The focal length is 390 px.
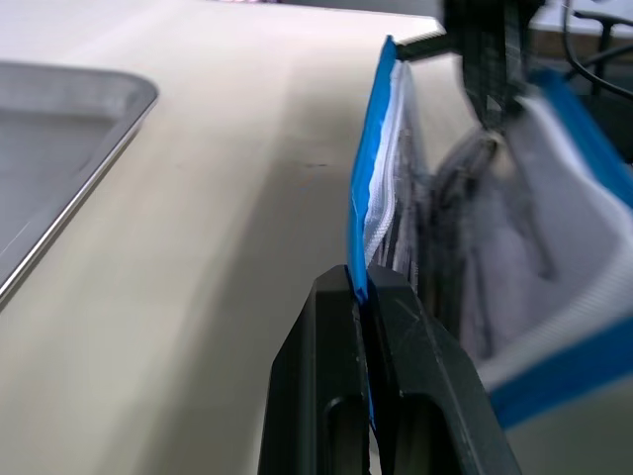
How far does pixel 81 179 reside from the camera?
0.206 metres

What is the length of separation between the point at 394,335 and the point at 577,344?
0.049 metres

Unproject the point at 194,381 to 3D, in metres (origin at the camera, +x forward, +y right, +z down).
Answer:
(0.136, -0.043, 0.050)

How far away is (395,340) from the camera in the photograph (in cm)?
6.4

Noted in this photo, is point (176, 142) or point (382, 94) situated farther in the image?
point (176, 142)

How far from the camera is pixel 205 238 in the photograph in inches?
7.43

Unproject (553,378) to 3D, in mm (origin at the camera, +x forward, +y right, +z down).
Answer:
(84, 52, 31)

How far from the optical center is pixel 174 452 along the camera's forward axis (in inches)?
4.66

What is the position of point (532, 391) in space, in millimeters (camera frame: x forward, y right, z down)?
(86, 48, 34)

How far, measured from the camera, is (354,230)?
90mm

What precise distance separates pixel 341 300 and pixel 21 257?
164 millimetres

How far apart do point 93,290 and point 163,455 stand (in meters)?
0.079

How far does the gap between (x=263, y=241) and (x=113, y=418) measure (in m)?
0.094

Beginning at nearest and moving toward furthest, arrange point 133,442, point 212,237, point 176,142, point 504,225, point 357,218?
point 357,218, point 133,442, point 504,225, point 212,237, point 176,142

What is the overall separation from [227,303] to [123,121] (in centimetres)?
15.8

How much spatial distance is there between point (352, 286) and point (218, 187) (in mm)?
160

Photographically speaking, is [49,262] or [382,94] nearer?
[382,94]

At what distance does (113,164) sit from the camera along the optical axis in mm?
233

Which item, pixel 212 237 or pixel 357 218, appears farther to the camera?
pixel 212 237

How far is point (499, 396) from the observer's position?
0.293ft

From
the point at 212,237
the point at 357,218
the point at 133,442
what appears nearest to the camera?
the point at 357,218

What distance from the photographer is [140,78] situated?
0.897 feet

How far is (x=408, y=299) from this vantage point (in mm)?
73
